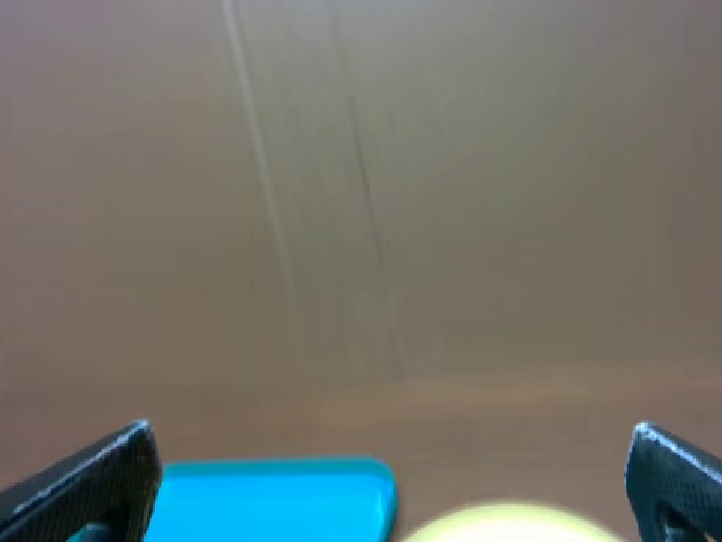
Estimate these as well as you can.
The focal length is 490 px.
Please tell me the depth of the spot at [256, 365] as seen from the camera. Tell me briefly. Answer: The z-distance from the camera to the spot at [256, 365] is 748 millimeters.
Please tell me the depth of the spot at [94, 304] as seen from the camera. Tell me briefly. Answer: The z-distance from the camera to the spot at [94, 304] is 813 millimeters.
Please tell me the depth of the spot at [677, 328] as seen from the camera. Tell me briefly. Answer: The z-distance from the camera to the spot at [677, 328] is 559 millimeters.
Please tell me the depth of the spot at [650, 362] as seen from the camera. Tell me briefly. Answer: The z-distance from the camera to the spot at [650, 362] is 577 millimeters.
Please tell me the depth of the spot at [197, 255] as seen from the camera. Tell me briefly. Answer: The z-distance from the camera to the spot at [197, 255] is 729 millimeters.
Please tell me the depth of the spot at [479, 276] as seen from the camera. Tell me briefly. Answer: The z-distance from the camera to the spot at [479, 276] is 615 millimeters.
